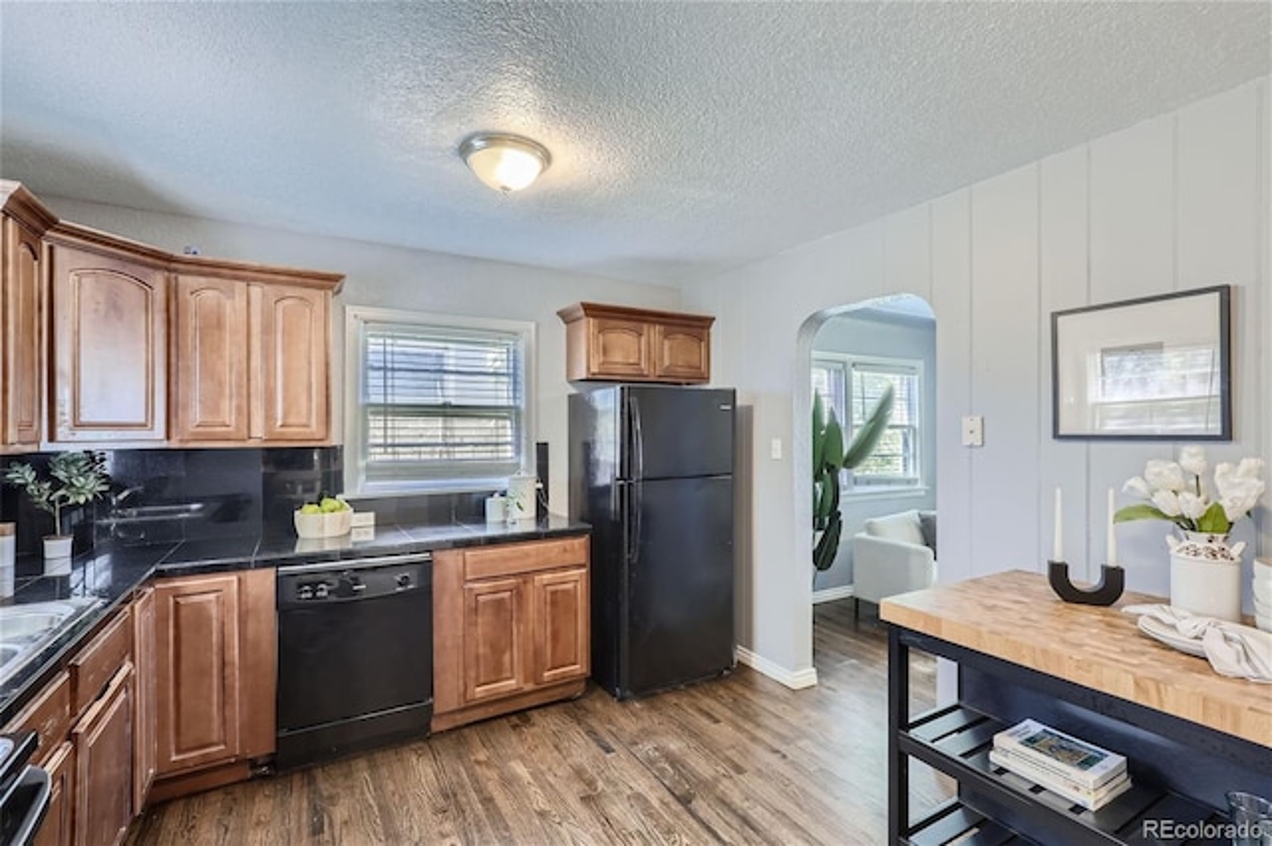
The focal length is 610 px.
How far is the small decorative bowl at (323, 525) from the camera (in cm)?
292.6
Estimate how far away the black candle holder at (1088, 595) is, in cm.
177.0
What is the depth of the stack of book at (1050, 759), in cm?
153.7
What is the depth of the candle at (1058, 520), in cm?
182.3
